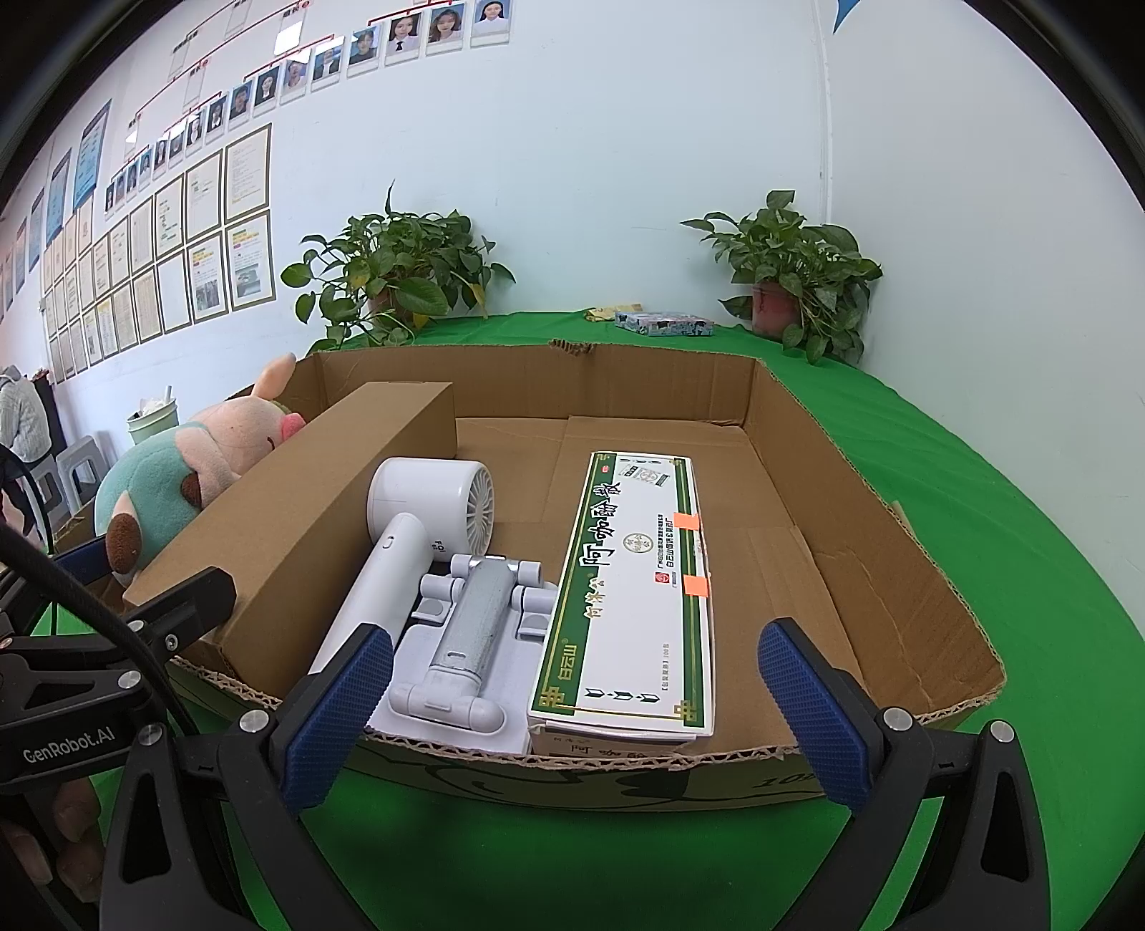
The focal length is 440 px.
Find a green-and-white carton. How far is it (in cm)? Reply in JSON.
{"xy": [626, 664], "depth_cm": 14.4}
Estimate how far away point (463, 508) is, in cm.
20.8
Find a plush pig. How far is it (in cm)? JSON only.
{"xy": [216, 447], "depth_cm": 19.6}
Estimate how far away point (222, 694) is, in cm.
9.6
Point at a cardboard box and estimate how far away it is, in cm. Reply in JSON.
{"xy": [801, 538], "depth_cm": 25.6}
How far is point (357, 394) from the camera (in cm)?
30.3
